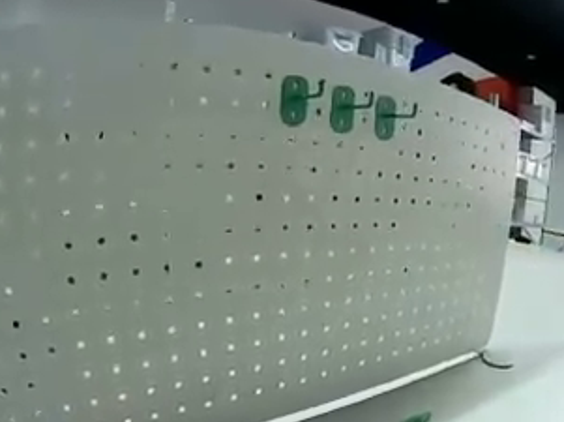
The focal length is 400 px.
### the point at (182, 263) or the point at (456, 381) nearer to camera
The point at (182, 263).

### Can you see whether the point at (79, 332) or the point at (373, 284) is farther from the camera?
The point at (373, 284).

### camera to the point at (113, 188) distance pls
277 mm.

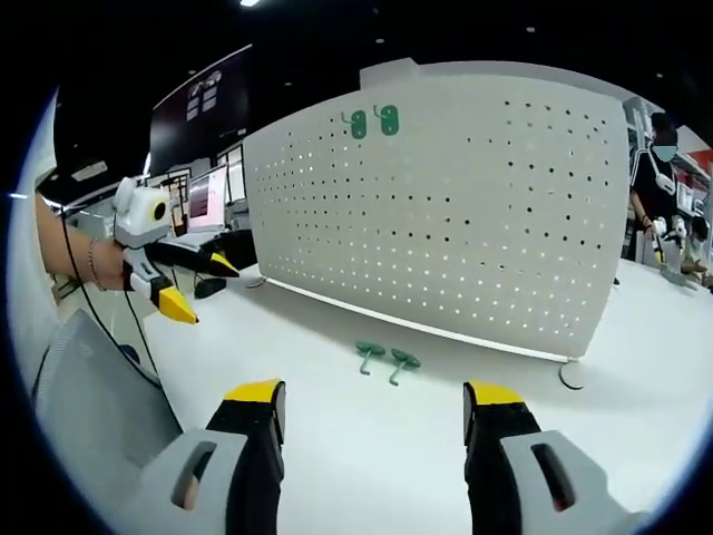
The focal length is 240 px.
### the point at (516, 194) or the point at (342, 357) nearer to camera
The point at (516, 194).

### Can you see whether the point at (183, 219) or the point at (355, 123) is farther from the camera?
The point at (183, 219).

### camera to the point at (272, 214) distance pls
469 mm.

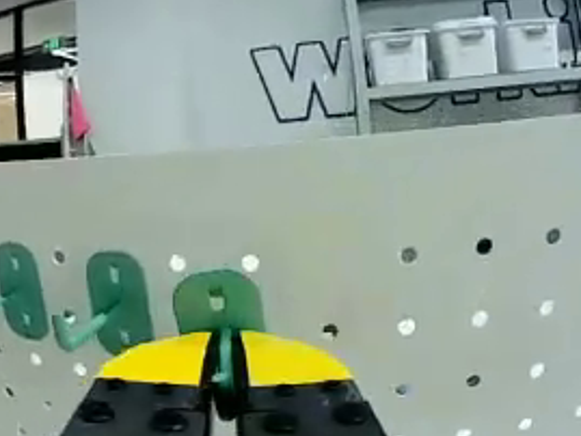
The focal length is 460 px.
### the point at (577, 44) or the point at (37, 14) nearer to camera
The point at (577, 44).

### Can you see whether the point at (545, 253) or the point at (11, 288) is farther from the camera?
The point at (11, 288).

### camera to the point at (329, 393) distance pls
91 mm.

